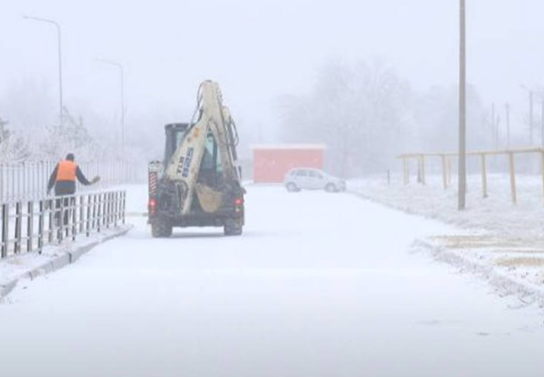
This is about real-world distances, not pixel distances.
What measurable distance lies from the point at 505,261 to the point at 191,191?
1239 centimetres

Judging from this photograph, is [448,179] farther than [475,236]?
Yes

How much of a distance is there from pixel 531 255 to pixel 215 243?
9.48 meters

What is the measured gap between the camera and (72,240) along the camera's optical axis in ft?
85.3

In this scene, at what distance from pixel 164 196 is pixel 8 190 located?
24.5 meters

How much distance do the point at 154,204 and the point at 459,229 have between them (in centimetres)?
703

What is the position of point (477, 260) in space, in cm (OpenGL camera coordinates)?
(303, -107, -2004)

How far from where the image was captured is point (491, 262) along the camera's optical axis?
19453 mm

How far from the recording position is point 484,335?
12.4 m

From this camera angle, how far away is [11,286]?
55.8 feet

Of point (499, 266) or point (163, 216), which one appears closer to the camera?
point (499, 266)

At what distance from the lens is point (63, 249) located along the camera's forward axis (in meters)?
23.3

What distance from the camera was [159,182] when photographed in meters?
30.7

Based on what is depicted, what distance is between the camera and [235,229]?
31.0 metres

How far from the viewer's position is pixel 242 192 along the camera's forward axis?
31.0 metres

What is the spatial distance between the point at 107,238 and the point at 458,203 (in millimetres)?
16146

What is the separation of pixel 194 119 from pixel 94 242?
6.78 meters

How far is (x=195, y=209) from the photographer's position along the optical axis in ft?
101

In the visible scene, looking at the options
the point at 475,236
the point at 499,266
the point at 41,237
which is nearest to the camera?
the point at 499,266

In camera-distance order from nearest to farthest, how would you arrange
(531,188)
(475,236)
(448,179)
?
(475,236) → (531,188) → (448,179)

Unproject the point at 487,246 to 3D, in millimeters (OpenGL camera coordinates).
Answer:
(3668, -998, -23105)

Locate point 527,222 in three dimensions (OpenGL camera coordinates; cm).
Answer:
(618, -82, -3276)
